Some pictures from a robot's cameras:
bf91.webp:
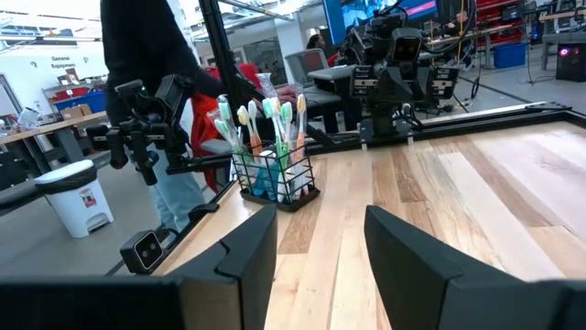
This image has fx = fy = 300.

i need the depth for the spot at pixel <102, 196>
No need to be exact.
About 2.8 m
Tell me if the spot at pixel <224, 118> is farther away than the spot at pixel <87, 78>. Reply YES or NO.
NO
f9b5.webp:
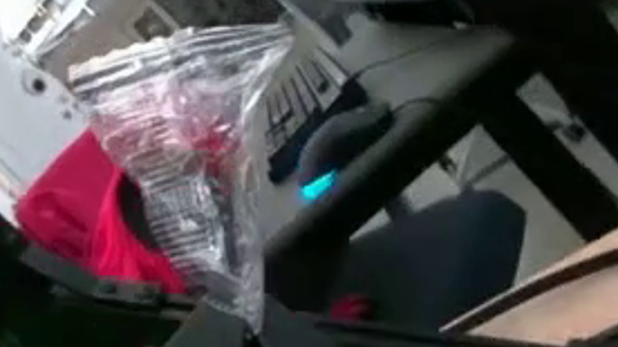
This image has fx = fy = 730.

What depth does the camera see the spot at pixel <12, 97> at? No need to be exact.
About 4.0 m
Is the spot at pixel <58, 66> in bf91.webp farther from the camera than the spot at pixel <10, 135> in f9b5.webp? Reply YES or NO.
YES
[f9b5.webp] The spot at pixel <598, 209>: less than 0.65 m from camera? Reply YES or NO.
NO
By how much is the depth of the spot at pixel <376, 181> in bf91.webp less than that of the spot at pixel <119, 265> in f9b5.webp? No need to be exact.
0.6 m
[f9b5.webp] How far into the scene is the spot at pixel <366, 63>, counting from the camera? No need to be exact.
About 1.0 m
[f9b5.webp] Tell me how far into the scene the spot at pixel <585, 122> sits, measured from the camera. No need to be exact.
About 0.8 m
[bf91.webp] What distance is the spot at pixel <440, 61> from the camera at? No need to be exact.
About 0.5 m
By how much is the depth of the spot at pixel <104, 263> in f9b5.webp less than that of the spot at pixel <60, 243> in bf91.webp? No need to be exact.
1.4 m
